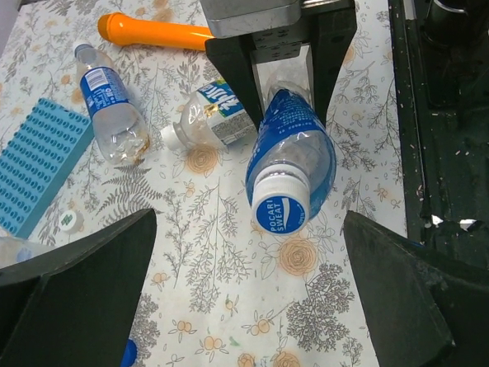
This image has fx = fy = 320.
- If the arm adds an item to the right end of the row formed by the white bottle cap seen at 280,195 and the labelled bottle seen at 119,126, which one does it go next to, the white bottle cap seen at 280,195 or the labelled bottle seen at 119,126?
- The white bottle cap
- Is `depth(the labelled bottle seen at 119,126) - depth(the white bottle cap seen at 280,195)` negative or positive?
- Positive
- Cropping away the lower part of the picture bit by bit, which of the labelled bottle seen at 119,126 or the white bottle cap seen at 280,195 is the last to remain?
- The labelled bottle
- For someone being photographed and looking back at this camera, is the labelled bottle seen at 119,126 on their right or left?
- Right
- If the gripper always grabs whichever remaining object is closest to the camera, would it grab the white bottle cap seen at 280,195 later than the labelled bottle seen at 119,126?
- No
